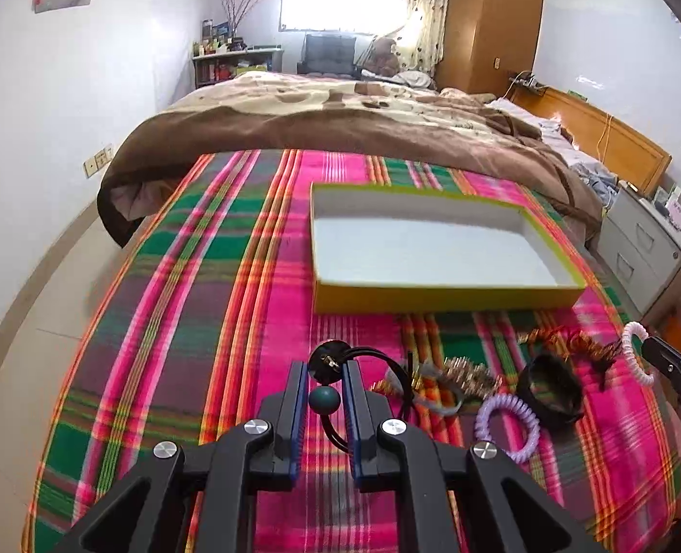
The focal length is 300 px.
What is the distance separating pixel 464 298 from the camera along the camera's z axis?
216 mm

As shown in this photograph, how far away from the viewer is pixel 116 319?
183mm

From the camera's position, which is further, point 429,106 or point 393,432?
point 429,106

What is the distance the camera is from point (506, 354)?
20.5 cm

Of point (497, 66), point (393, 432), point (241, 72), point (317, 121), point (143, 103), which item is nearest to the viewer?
point (393, 432)

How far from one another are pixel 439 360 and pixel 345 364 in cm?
11.0

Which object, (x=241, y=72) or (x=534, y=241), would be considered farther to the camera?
(x=241, y=72)

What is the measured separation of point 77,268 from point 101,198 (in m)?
0.474

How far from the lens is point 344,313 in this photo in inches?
8.48

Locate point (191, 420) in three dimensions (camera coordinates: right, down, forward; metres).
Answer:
(-0.087, 0.085, 0.144)

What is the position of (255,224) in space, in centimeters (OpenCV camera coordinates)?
(-8.5, -5.4, 28.9)

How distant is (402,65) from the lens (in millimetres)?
2239

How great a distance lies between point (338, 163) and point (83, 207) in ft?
4.652

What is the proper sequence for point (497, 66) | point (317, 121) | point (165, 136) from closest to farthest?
point (165, 136)
point (317, 121)
point (497, 66)

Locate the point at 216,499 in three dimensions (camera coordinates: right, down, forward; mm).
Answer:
(-25, 45, 44)

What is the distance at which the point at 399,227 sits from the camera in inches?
12.03

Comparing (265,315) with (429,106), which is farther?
(429,106)

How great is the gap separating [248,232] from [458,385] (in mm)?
226

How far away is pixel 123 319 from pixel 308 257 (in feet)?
0.546

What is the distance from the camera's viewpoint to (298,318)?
0.211 m

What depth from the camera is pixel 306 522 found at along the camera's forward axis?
113mm

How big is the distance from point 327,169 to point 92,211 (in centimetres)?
143.1

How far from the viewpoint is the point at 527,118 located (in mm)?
1361
